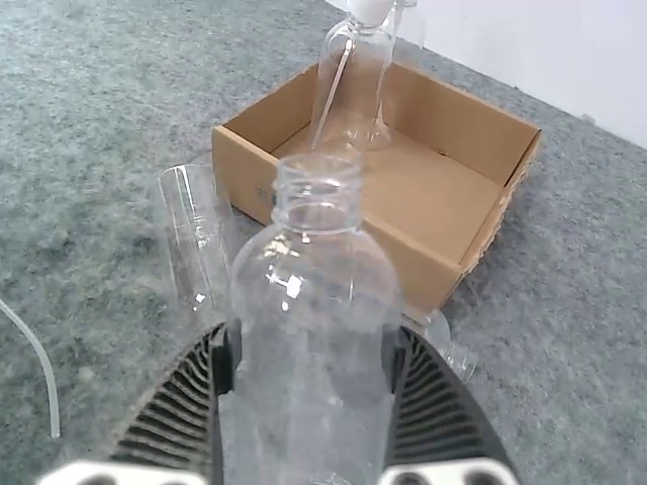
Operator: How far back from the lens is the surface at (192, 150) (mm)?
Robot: roughly 316 mm
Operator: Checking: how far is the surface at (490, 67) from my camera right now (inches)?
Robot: roughly 17.8 in
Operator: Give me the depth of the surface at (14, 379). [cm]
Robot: roughly 20.5 cm
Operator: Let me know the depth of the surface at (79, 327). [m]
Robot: roughly 0.224 m
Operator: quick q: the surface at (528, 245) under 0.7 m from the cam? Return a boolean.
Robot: true
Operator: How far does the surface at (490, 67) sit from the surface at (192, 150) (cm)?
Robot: roughly 30.7 cm
